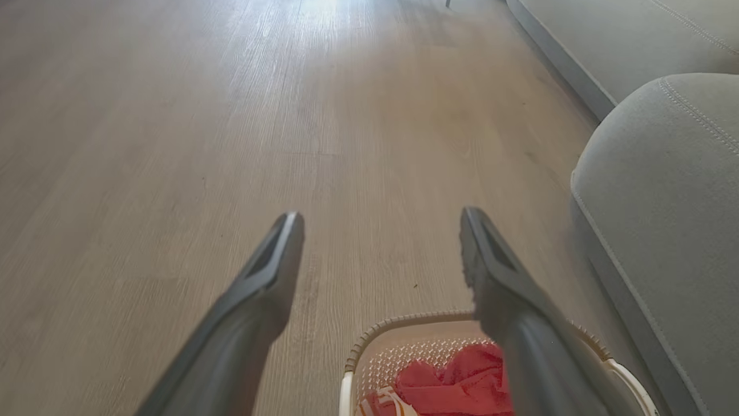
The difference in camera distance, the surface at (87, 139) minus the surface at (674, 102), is 356 mm.
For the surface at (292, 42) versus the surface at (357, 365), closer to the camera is the surface at (357, 365).
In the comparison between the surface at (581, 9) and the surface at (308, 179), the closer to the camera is the surface at (308, 179).
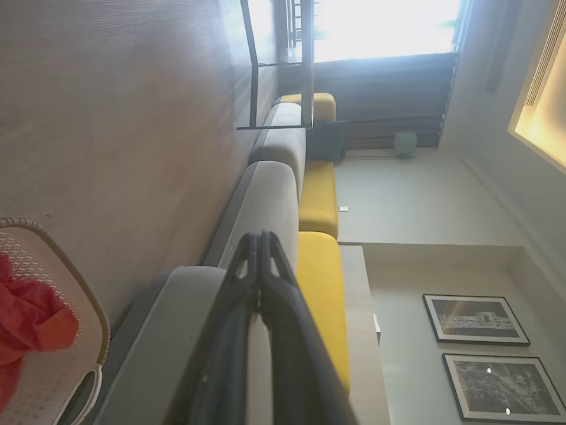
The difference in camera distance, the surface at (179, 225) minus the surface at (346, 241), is -1669 mm.
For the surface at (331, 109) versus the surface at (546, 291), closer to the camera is the surface at (546, 291).
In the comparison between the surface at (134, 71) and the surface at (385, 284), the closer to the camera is the surface at (134, 71).
